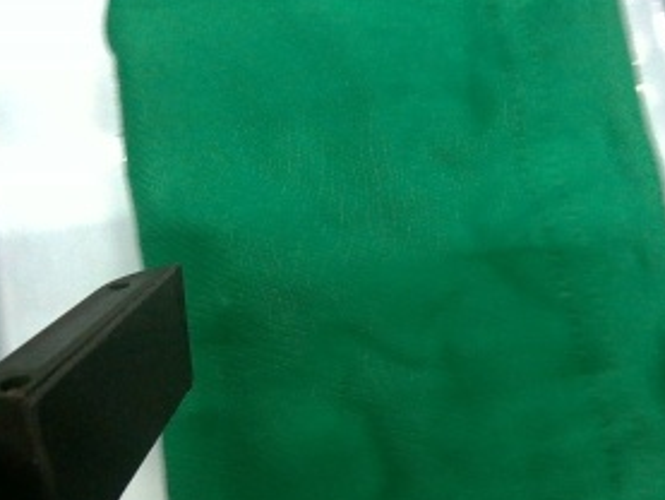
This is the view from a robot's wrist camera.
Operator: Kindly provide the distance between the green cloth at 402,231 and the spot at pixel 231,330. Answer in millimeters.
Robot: 42 mm
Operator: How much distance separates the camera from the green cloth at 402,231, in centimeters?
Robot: 11.2 cm
